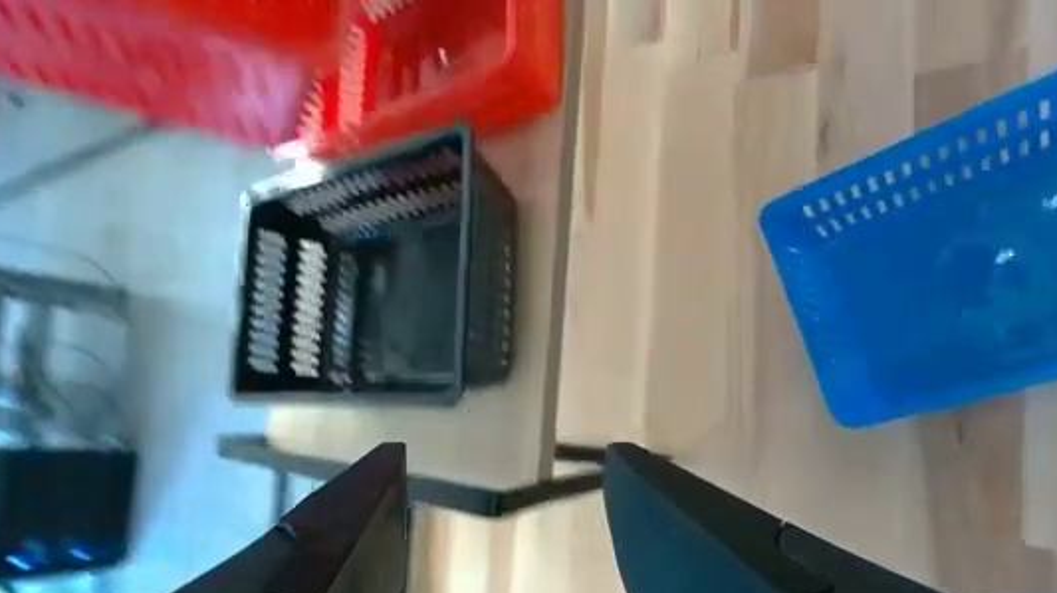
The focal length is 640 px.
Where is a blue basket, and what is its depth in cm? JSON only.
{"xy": [927, 244], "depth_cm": 31.7}
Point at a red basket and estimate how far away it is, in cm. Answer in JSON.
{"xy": [486, 82], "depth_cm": 27.6}
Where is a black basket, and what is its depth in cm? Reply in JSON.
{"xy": [381, 244], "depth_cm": 35.1}
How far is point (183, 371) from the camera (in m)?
2.49
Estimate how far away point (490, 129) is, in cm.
30.5
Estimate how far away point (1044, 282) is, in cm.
28.8
